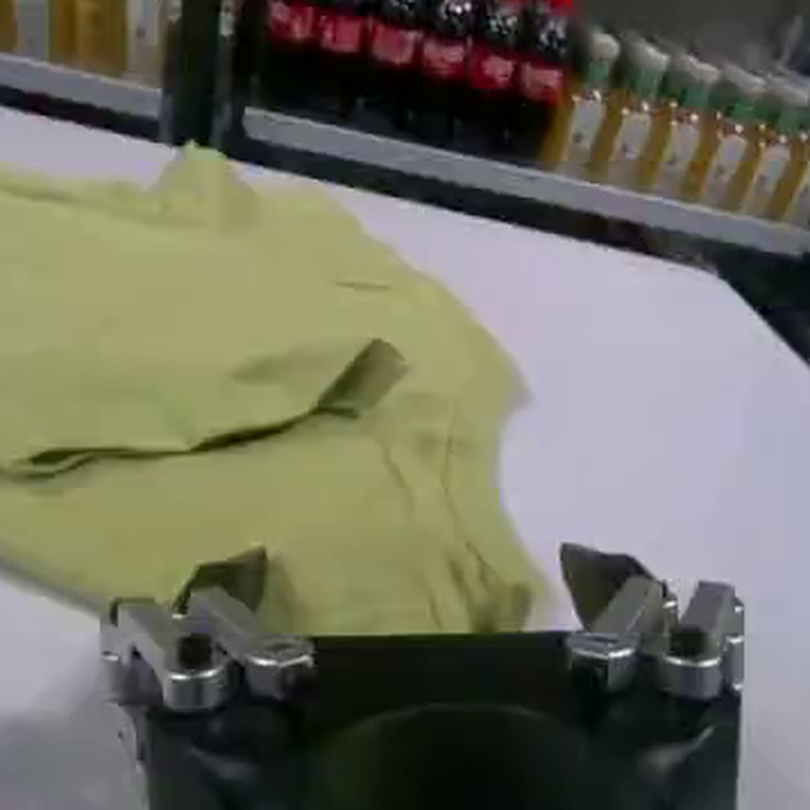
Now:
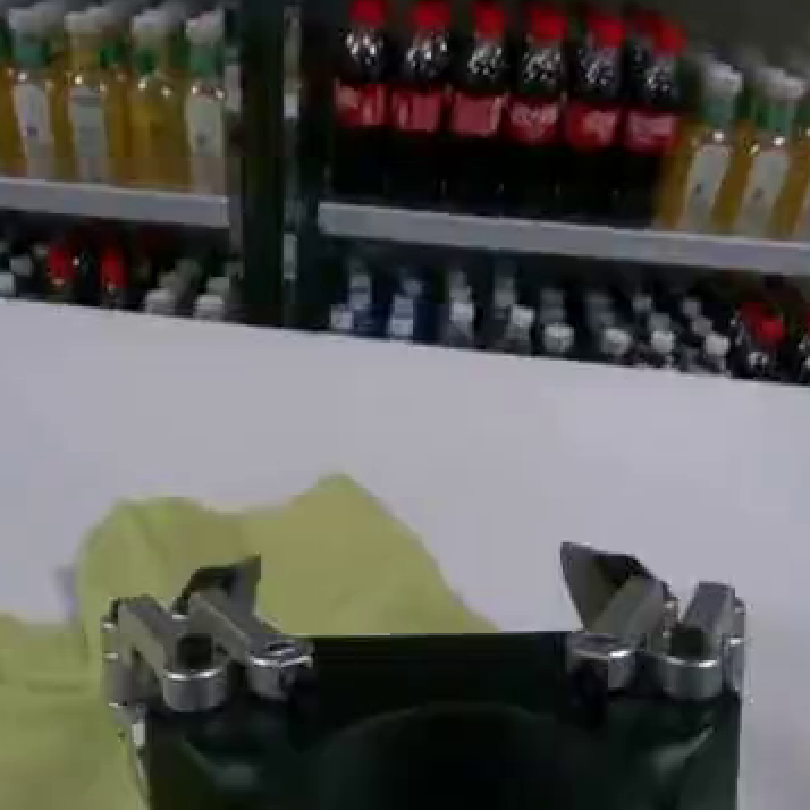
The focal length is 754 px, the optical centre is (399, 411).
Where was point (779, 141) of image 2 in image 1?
[645, 106]
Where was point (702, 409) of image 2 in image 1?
[536, 251]
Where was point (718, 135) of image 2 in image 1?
[596, 93]
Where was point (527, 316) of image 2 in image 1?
hidden
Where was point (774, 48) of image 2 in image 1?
[650, 31]
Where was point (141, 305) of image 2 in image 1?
hidden
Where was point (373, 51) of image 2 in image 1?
out of view
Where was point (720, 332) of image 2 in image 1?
hidden
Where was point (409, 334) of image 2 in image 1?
hidden
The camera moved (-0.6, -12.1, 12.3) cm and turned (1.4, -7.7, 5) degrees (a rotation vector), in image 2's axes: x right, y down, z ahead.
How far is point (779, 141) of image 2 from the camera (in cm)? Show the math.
In image 1: (645, 106)
Lens distortion: small
Without the rotation = (645, 106) rotated by (-1.4, 7.7, -5) degrees = (731, 86)
Shift in y = 86 - 141 = -55 px
Pixels from centre = 86 - 411 = -325 px
Depth = (focal length * move down - pixels from centre * move ahead) / shift = (754 * (-12.1) - (-325) * 12.3) / (-55) = (-9123.4 - (-3997.5)) / (-55) = -5125.9 / (-55) = 93.2 cm
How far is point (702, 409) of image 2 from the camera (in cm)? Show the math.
In image 1: (536, 251)
Lens distortion: small
Without the rotation = (536, 251) rotated by (-1.4, 7.7, -5) degrees = (628, 249)
Shift in y = 249 - 409 = -160 px
Pixels from centre = 249 - 411 = -162 px
Depth = (focal length * move down - pixels from centre * move ahead) / shift = (754 * (-12.1) - (-162) * 12.3) / (-160) = (-9123.4 - (-1992.6)) / (-160) = -7130.8 / (-160) = 44.6 cm
